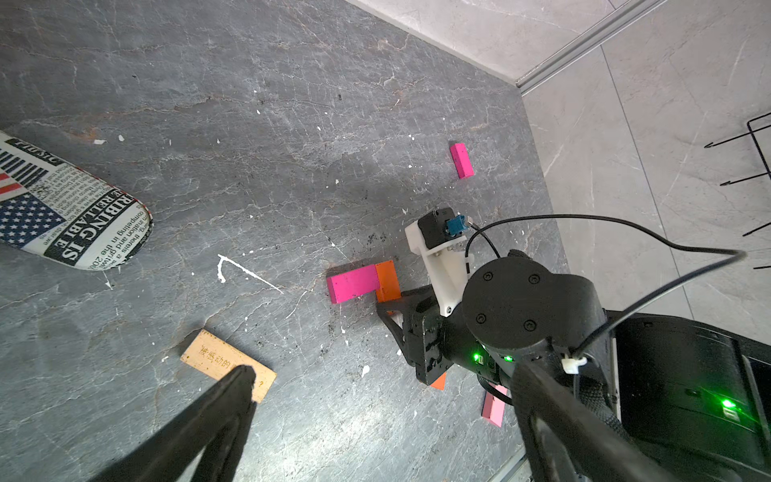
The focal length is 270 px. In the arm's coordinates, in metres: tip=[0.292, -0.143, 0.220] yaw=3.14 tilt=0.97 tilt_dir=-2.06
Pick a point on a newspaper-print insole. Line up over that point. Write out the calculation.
Newspaper-print insole: at (70, 219)
Going straight down, the gripper lands at: (263, 353)
Offset right in the picture ≈ -0.141 m
Offset up in the picture ≈ 0.084 m
Picture right, in the arm's axes = (cos(yaw), sin(yaw)) = (cos(3.14), sin(3.14)) = (-1.000, 0.002)
Picture up, in the arm's axes = (-sin(yaw), cos(yaw)) = (-0.002, -1.000)
Move = offset right · picture right + offset up · picture up = -0.141 · (-1.000, 0.002) + 0.084 · (-0.002, -1.000) = (0.141, -0.084) m
Goal = tip + move = (0.292, -0.143) + (0.141, -0.084) = (0.433, -0.227) m
Length of the move = √(0.141² + (-0.084)²) = 0.164 m
Lined up to begin with (within 0.02 m)? 0.164 ≥ 0.02, so no
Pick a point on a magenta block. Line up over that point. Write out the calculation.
Magenta block: at (354, 283)
Going straight down, the gripper lands at: (263, 353)
Offset right in the picture ≈ 0.087 m
Offset up in the picture ≈ 0.067 m
Picture right, in the arm's axes = (cos(yaw), sin(yaw)) = (cos(3.14), sin(3.14)) = (-1.000, 0.002)
Picture up, in the arm's axes = (-sin(yaw), cos(yaw)) = (-0.002, -1.000)
Move = offset right · picture right + offset up · picture up = 0.087 · (-1.000, 0.002) + 0.067 · (-0.002, -1.000) = (-0.087, -0.067) m
Goal = tip + move = (0.292, -0.143) + (-0.087, -0.067) = (0.205, -0.210) m
Length of the move = √((-0.087)² + (-0.067)²) = 0.110 m
Lined up to begin with (within 0.02 m)? 0.110 ≥ 0.02, so no
